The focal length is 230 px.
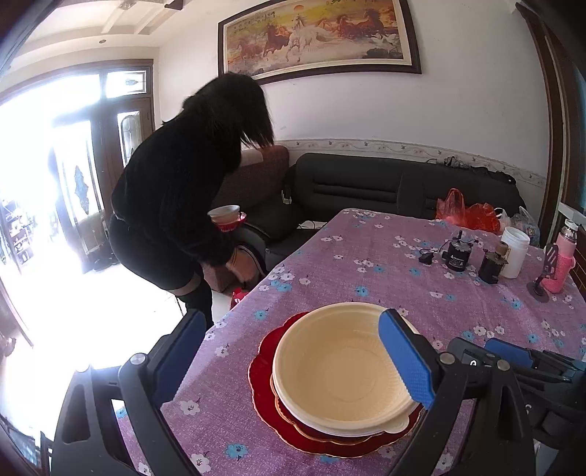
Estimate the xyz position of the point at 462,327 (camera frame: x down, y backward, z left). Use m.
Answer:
(0.136, -0.283, -0.287)

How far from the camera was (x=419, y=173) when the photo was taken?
131.6cm

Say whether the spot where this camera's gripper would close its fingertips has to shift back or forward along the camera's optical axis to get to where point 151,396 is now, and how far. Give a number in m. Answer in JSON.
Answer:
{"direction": "back", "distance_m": 0.080}

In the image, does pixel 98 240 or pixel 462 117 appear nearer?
pixel 462 117

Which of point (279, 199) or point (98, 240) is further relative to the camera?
point (98, 240)

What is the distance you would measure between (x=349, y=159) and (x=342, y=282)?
1.400m

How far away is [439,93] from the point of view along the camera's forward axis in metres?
1.114

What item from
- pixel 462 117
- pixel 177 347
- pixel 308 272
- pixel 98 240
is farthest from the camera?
pixel 98 240

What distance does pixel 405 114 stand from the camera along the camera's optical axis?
1.331 meters

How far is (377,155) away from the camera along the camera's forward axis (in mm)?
1592

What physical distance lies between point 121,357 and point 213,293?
0.851 m

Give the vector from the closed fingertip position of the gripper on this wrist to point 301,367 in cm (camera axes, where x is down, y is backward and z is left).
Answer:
(8.6, -7.3, -0.9)

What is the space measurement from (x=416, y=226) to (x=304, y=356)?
23.23 inches

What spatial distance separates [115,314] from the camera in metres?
1.316

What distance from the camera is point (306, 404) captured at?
158mm

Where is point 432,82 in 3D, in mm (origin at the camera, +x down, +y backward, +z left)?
(-1227, -1097, -1044)

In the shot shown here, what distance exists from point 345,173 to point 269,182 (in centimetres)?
58.0

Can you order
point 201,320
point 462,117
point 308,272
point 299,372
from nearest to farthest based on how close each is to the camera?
1. point 201,320
2. point 299,372
3. point 308,272
4. point 462,117

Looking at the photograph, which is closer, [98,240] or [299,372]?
[299,372]

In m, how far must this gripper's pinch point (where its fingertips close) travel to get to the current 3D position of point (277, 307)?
0.241

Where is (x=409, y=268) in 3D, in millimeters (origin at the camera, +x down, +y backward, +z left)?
(48, -452, -259)

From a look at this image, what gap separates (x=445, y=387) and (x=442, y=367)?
0.010 m

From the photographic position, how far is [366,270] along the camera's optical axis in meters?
0.453

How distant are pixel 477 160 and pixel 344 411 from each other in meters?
1.894

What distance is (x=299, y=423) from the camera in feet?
0.567

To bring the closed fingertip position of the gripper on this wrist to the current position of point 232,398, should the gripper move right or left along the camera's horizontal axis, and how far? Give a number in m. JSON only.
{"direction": "left", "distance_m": 0.073}

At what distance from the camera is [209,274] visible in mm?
1496
